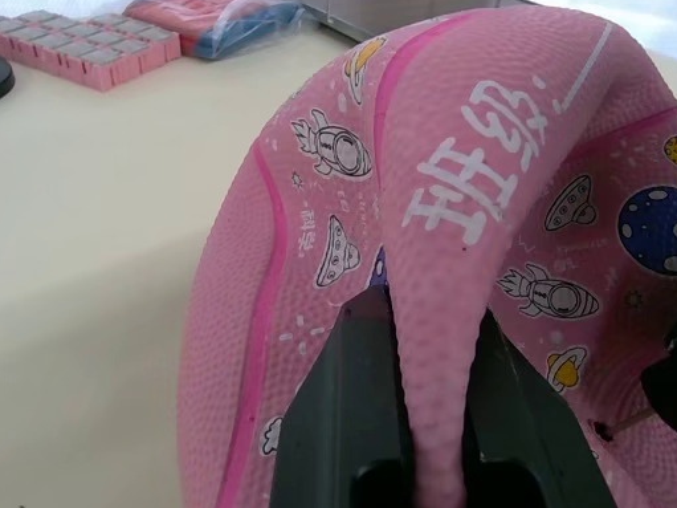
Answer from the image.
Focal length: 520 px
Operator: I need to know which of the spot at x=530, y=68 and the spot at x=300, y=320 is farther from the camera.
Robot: The spot at x=300, y=320.
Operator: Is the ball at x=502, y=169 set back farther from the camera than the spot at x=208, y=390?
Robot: No.
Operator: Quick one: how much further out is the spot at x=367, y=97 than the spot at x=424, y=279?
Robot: 0.036 metres.
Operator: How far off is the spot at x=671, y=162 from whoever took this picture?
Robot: 0.132 metres.
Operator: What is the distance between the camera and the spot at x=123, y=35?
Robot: 0.432 metres.
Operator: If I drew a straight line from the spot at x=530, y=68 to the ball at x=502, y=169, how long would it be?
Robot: 0.022 metres.
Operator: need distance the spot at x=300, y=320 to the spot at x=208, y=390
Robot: 0.025 metres.
